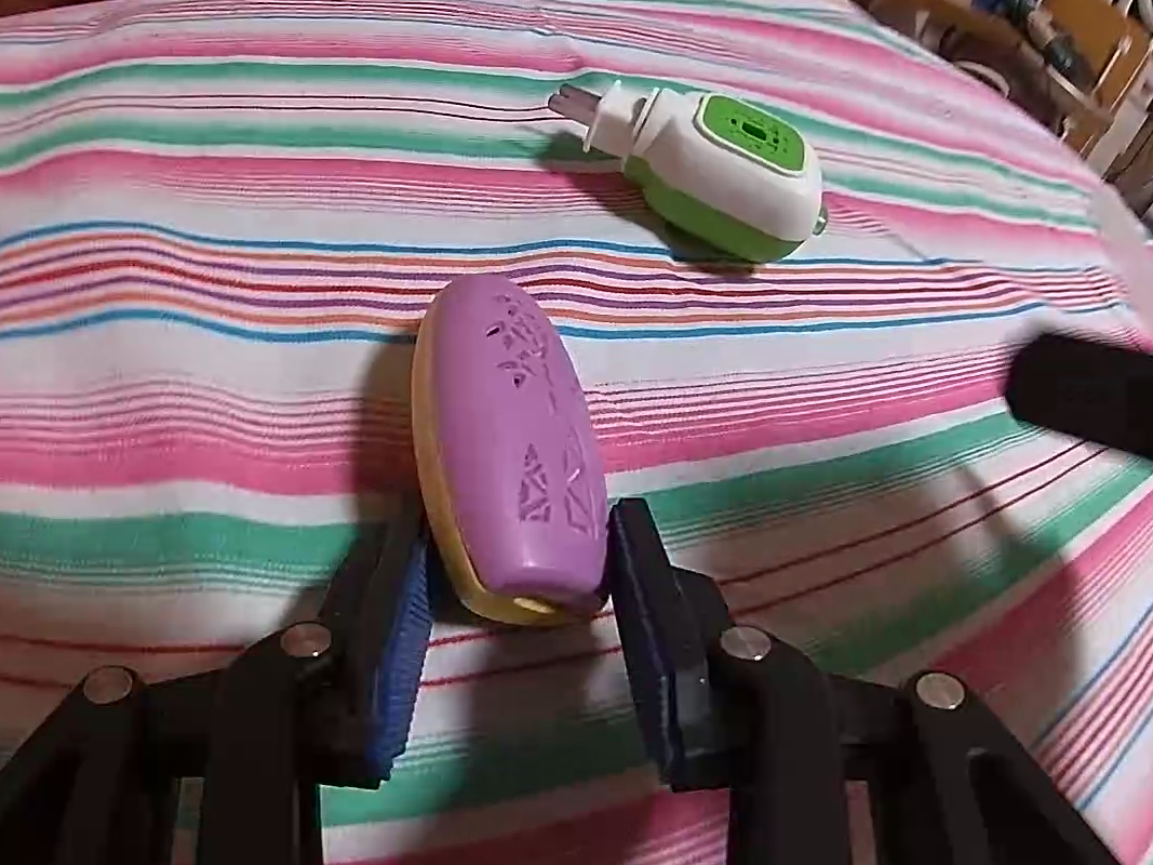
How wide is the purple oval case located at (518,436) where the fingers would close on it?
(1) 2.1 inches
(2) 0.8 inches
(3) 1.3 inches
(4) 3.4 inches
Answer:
3
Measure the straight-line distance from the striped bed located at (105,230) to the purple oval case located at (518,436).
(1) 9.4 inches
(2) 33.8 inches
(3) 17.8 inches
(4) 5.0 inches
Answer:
4
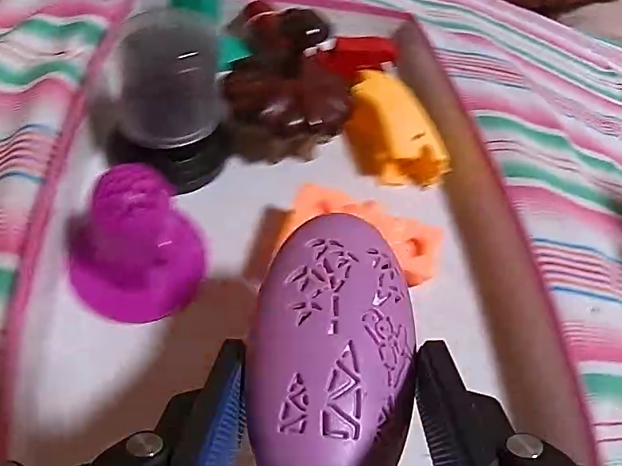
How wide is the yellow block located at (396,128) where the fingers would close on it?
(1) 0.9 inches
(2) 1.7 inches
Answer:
2
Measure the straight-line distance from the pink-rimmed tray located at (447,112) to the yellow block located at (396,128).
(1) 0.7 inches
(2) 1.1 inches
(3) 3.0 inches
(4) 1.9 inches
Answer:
4
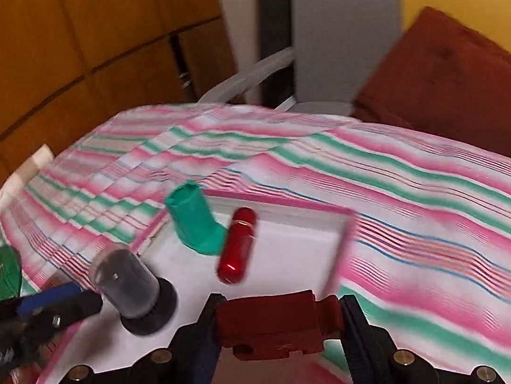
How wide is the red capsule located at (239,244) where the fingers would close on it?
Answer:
1.0 inches
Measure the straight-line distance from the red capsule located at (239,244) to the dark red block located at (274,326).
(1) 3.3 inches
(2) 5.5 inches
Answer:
2
